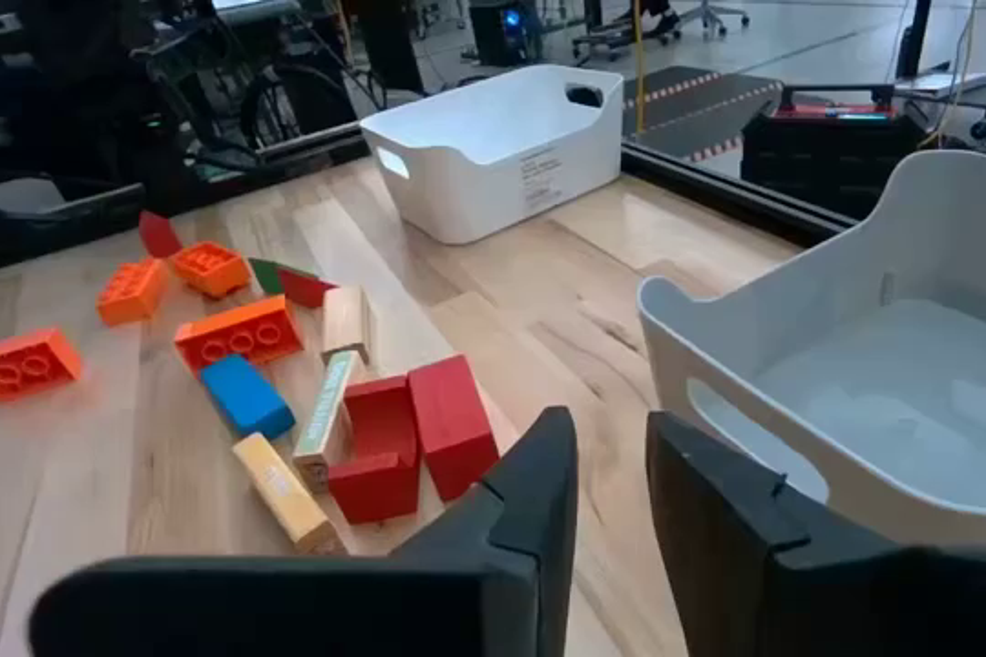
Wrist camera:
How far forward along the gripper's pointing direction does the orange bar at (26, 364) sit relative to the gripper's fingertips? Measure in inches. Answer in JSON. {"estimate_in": 9.6}
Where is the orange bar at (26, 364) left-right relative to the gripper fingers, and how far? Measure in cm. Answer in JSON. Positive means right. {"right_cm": -34.7}
